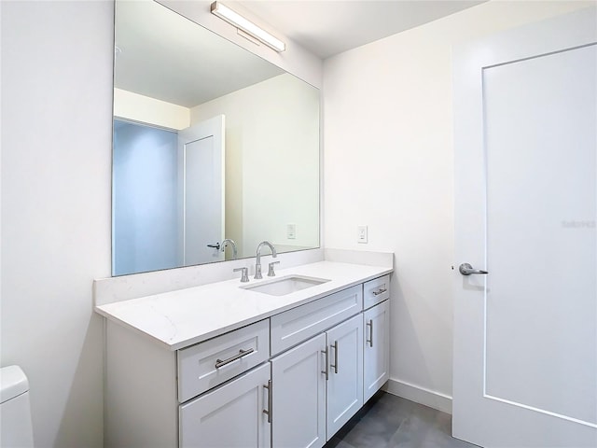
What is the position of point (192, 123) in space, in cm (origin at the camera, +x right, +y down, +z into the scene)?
(-55, -52, 163)

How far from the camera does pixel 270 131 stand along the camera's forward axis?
2.13 m

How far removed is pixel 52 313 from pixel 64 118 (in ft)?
2.40

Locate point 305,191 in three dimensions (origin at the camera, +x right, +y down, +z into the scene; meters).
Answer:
(0.05, -0.24, 2.35)

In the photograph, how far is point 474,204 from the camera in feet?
5.26

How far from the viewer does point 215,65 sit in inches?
68.2

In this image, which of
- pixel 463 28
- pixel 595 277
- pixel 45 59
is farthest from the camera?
pixel 463 28

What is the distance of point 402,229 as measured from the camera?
2.05 metres

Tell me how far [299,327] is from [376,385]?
2.97 feet

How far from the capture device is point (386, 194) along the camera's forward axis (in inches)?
83.3

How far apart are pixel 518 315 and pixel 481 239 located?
0.40 meters

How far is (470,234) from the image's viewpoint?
5.31ft

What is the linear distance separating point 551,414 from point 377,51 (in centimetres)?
226

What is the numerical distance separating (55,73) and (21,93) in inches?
5.6

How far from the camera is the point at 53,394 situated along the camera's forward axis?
3.86 feet

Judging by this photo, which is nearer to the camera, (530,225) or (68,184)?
(68,184)

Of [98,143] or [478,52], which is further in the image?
[478,52]

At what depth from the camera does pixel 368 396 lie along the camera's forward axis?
1817 mm

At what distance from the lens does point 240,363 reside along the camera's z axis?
109cm

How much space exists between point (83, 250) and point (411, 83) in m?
2.02

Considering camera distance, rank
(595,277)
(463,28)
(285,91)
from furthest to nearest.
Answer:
(285,91)
(463,28)
(595,277)

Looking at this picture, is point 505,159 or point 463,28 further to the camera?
point 463,28

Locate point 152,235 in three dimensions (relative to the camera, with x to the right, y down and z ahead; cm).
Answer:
(-67, 5, 143)
